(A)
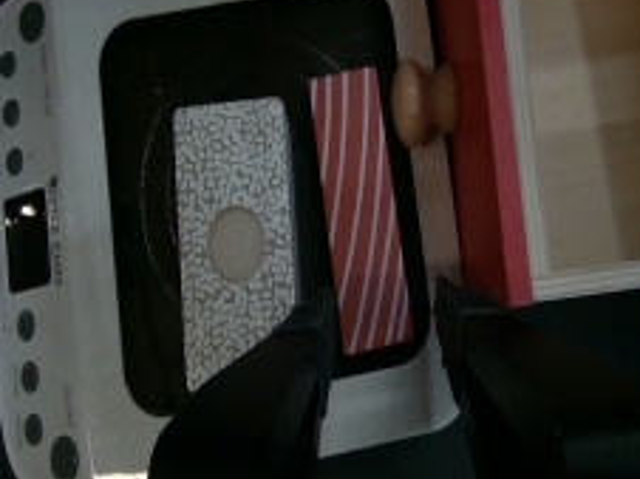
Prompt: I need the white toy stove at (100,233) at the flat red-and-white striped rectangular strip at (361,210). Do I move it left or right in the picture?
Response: Right.

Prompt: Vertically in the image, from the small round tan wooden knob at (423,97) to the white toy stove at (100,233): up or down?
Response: Down.

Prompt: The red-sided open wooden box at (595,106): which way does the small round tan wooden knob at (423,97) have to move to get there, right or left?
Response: Right.

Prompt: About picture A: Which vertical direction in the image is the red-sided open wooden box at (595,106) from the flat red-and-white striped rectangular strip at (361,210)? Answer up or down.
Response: Up.

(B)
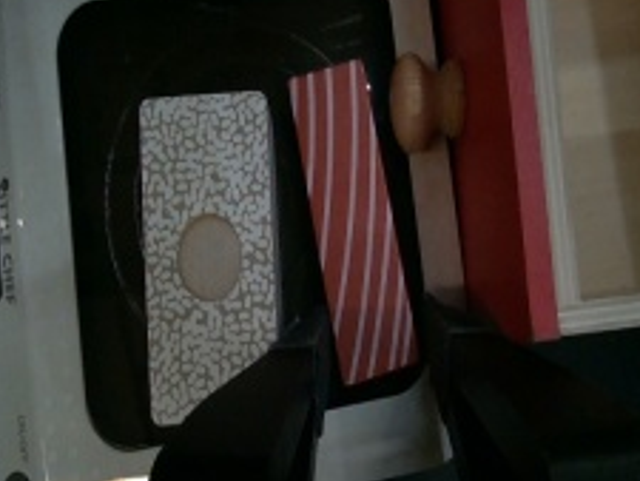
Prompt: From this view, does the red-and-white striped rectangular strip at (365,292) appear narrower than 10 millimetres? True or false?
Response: False.

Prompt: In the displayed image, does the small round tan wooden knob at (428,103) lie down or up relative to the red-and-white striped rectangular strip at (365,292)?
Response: Up.

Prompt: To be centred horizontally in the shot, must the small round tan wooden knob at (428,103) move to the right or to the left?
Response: Left.

